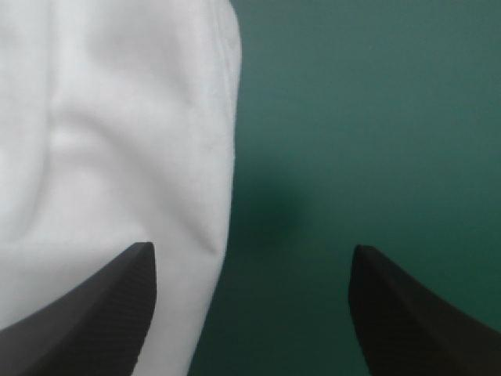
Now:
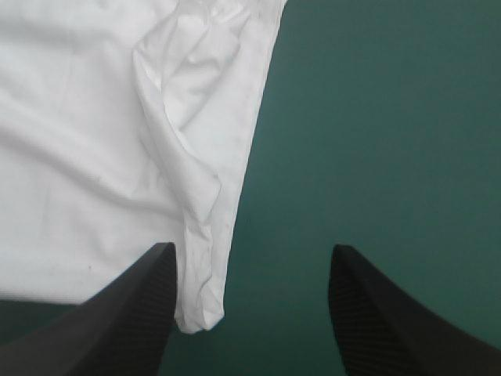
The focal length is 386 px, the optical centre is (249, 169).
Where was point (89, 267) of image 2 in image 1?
out of view
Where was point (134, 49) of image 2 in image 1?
out of view
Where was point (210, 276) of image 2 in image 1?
out of view
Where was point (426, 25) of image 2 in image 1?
out of view
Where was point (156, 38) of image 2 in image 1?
out of view
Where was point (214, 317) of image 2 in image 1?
out of view
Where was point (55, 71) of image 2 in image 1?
out of view
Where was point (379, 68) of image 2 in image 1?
out of view
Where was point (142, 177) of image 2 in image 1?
out of view
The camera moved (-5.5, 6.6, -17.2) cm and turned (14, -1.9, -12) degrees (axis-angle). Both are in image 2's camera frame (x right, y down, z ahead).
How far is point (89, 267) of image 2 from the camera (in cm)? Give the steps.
Match in image 1: out of view, so can't triangulate
Estimated depth ≈ 29.1 cm
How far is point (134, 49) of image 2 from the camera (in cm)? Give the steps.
Match in image 1: out of view, so can't triangulate
Estimated depth ≈ 31.0 cm
